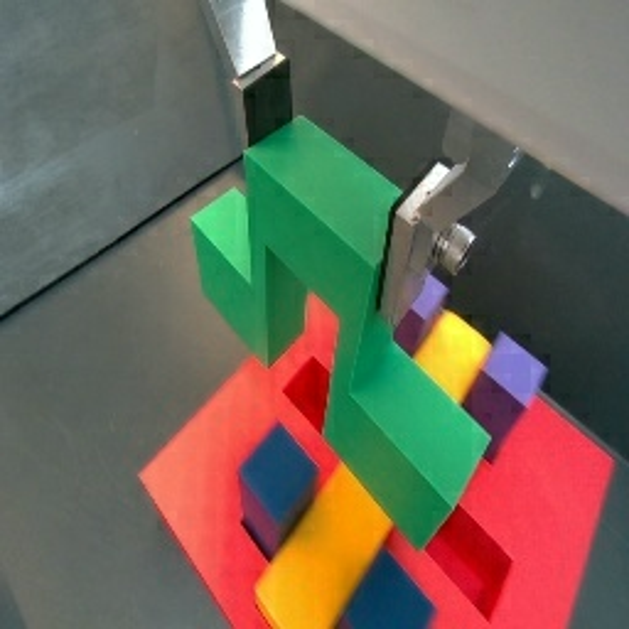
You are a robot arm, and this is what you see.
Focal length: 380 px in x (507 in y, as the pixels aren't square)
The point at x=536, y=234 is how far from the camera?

0.323 meters from the camera.

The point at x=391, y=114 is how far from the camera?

0.378 meters from the camera.

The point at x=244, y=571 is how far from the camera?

0.220 meters from the camera.

